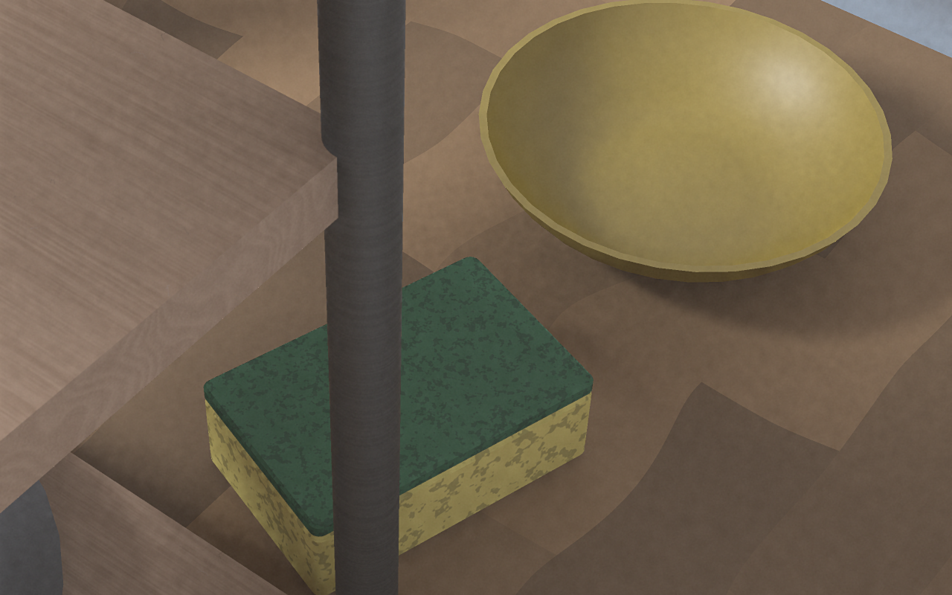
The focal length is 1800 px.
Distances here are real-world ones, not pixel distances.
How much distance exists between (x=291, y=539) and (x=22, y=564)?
0.269 feet

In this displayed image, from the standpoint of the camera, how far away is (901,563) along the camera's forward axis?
58.4cm

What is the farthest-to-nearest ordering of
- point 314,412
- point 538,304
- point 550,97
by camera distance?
point 550,97
point 538,304
point 314,412

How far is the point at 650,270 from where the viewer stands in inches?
24.69

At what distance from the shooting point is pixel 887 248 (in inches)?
26.97

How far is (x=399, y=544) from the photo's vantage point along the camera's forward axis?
57.2 cm

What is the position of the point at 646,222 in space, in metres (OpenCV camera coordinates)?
(0.065, -0.029, 0.684)

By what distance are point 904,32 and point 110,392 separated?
1.840 feet

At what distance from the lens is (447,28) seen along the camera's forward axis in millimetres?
767

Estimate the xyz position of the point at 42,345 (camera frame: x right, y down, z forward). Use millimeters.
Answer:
(-83, 9, 342)

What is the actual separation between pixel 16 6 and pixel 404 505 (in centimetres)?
21.3

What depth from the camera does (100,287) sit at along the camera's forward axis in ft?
1.16

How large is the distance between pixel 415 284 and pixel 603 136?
143 mm

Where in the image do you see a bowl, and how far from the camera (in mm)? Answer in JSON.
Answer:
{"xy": [684, 138], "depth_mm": 718}

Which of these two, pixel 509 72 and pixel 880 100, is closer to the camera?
pixel 509 72

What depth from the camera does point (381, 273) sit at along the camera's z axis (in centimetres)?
40.7

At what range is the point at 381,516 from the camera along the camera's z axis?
47.4 centimetres

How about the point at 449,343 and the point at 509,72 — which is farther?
the point at 509,72
